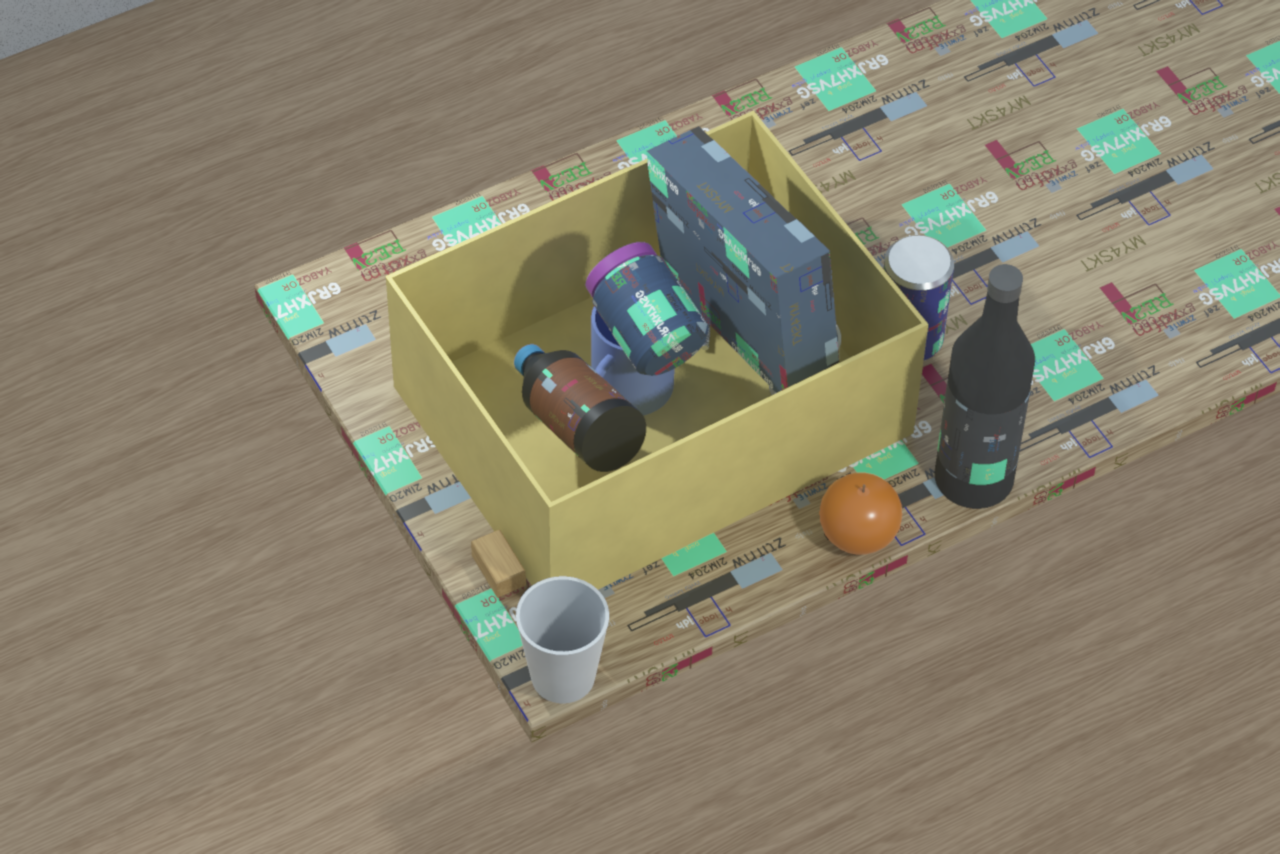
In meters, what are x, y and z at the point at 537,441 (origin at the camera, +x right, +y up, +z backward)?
(-0.097, -0.014, -3.272)

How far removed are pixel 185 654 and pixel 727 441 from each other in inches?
49.80

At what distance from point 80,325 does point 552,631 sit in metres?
1.533

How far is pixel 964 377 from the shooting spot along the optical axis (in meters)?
3.092

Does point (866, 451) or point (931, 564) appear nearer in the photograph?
point (866, 451)

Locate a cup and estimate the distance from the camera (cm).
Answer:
[562, 636], 312.0 cm

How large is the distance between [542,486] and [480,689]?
0.951m

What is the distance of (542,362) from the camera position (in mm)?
3179

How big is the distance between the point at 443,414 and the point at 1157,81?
0.871 meters

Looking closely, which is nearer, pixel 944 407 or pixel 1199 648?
pixel 944 407

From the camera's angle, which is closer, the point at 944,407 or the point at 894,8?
the point at 944,407

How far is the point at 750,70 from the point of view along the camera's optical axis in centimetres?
474.2

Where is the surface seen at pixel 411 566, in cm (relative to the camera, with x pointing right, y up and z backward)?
(-28.2, -17.2, -425.3)

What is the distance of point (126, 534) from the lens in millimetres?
4276

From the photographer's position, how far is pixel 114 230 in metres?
4.560

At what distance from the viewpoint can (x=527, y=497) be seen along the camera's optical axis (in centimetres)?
307.1

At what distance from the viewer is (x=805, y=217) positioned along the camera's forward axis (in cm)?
328.7

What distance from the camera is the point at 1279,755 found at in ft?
13.489
